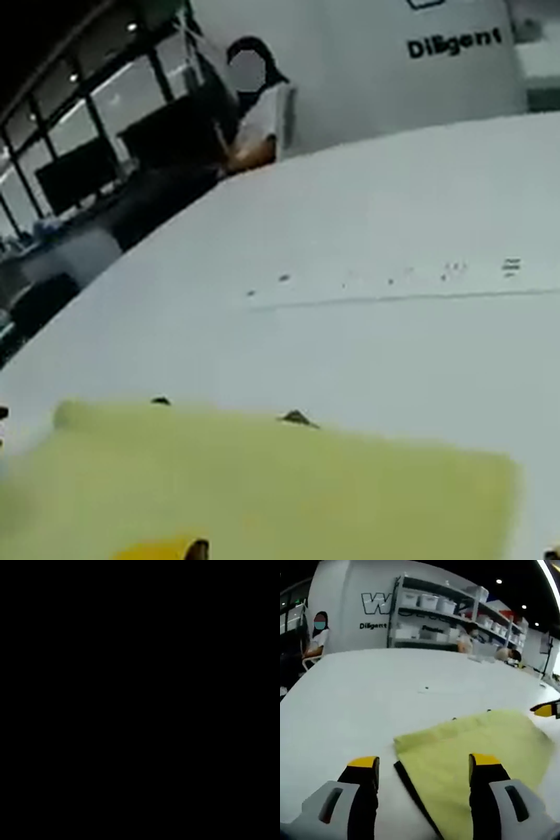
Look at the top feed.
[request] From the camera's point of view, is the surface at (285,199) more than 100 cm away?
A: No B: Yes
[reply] A
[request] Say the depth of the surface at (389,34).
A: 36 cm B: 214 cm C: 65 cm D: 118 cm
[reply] B
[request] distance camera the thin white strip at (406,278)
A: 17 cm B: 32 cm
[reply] B
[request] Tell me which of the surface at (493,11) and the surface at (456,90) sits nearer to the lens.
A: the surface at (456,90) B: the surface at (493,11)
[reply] B
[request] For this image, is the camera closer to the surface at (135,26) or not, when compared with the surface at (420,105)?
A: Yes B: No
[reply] B
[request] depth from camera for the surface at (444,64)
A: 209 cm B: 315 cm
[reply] A
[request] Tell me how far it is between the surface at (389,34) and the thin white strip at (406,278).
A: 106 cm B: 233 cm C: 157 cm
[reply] B
